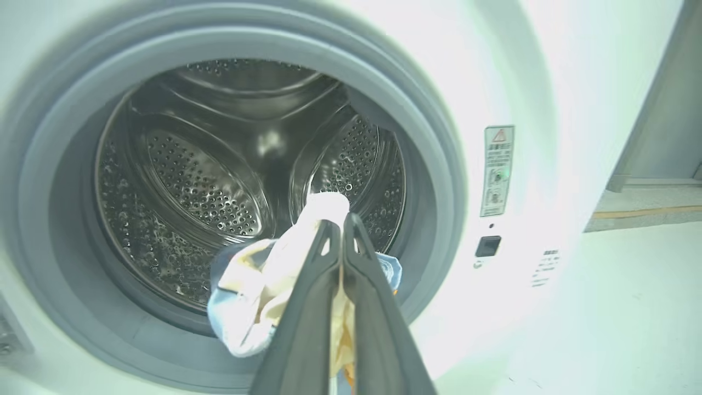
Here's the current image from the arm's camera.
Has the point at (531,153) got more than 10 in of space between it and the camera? no
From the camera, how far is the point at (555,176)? approx. 21.0 cm
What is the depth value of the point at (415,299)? approx. 26.2 cm
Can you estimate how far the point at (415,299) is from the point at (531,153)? approx. 16.4 cm
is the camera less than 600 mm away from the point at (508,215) yes
